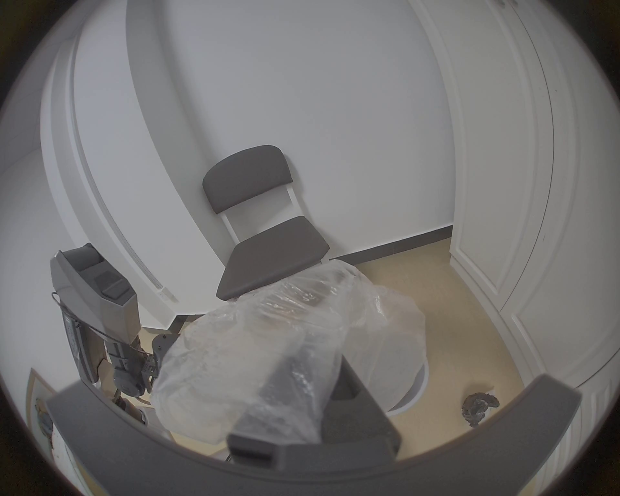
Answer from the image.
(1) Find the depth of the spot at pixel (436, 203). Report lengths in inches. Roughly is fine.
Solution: I'd say 31 in.
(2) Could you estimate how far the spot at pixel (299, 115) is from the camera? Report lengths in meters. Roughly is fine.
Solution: I'd say 0.60 m.
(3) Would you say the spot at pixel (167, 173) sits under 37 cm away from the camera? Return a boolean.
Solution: False
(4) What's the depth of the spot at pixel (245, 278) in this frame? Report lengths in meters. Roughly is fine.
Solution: It's 0.50 m away.
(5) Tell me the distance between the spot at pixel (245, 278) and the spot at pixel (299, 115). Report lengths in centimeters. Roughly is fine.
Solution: Around 69 cm, point to point.
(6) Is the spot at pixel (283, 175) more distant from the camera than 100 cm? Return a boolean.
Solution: False
